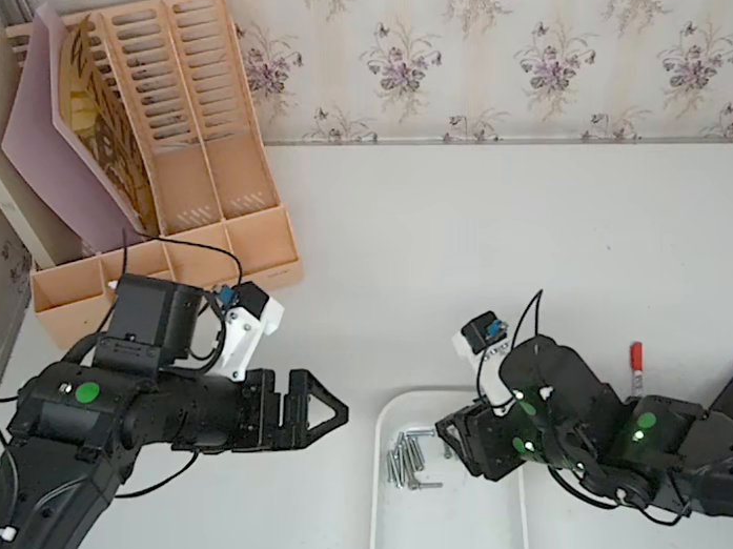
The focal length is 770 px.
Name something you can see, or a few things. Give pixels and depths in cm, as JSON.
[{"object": "patterned brown book", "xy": [96, 114], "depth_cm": 99.4}, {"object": "purple folder", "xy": [56, 173], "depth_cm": 84.9}]
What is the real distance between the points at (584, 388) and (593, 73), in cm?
67.4
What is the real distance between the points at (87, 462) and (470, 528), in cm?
49.2
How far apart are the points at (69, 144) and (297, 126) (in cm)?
44.3
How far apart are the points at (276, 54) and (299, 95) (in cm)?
7.6
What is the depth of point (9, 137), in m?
0.832
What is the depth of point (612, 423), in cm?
63.7
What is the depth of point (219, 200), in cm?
113.5
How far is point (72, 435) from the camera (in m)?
0.491
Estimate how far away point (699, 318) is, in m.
1.014
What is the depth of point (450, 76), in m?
1.178
